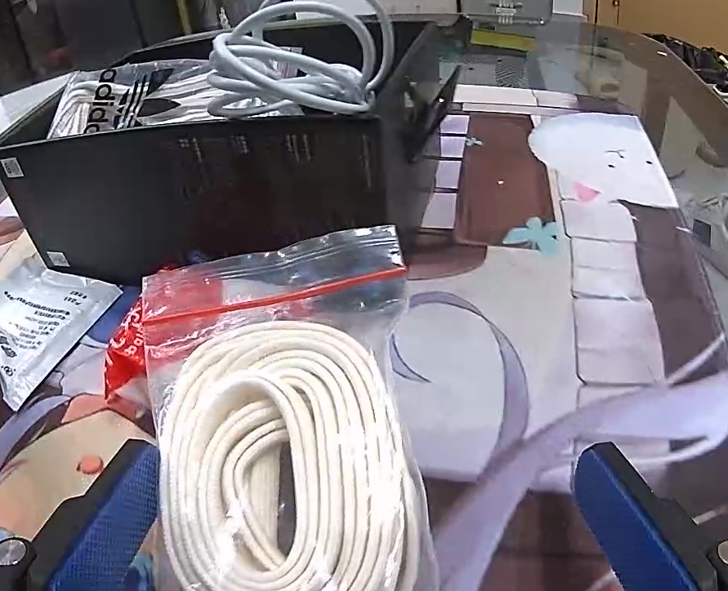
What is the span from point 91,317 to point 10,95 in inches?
51.23

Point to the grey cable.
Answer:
[298, 70]

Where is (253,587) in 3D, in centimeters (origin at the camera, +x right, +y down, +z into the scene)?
(-2.2, 5.8, 8.7)

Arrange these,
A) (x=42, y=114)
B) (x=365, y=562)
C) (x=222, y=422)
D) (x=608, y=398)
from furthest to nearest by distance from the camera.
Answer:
(x=42, y=114) → (x=608, y=398) → (x=222, y=422) → (x=365, y=562)

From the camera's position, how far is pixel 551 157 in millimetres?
249

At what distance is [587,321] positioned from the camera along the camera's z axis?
16.5 cm

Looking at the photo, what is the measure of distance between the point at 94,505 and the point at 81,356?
0.12m

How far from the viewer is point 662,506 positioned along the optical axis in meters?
0.07

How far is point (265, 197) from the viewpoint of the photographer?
0.15m

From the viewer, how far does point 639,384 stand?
5.63 inches

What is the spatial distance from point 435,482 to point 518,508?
24 mm

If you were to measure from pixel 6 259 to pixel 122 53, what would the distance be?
2288 mm

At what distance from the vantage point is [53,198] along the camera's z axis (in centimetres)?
17.9

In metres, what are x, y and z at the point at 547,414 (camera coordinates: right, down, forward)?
(0.055, 0.035, 0.140)

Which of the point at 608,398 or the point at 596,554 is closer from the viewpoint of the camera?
the point at 596,554

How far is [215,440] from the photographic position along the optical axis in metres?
0.11

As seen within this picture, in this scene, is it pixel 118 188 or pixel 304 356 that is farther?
pixel 118 188

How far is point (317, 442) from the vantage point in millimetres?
104
